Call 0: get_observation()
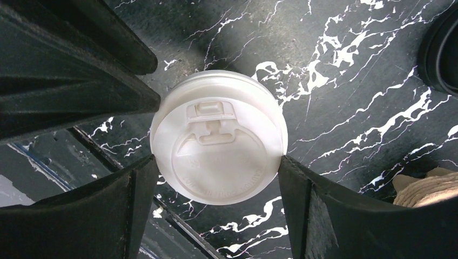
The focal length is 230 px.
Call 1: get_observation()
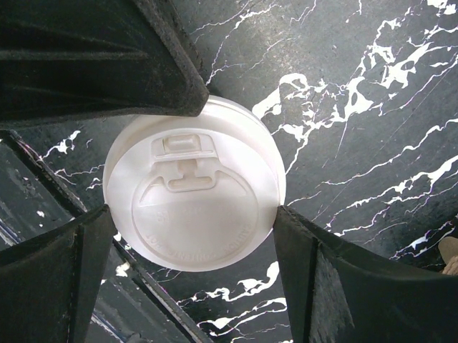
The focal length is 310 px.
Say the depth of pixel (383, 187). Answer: 11.0 inches.
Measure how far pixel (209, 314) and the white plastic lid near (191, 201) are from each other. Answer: 9.4 inches.
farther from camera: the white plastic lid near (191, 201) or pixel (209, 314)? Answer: Pixel (209, 314).
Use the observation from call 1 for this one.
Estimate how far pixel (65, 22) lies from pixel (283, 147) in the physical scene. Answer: 7.9 inches.
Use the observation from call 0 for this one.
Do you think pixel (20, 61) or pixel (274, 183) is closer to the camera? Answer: Pixel (20, 61).
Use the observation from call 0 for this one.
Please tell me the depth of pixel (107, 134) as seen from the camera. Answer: 10.6 inches.
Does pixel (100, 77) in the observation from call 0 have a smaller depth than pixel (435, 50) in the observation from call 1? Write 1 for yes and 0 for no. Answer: 1
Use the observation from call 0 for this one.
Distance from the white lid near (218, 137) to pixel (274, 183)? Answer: 7.1 inches.
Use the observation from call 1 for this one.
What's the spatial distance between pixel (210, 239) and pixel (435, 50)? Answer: 8.5 inches.
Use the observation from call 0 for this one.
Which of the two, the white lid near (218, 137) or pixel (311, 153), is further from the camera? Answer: Pixel (311, 153).
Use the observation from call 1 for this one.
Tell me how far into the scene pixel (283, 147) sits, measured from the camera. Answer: 10.2 inches.
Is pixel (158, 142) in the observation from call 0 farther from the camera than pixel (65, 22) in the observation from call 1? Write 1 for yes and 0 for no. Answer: 1
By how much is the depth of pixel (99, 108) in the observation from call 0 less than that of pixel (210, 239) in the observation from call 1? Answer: 1.2 inches.
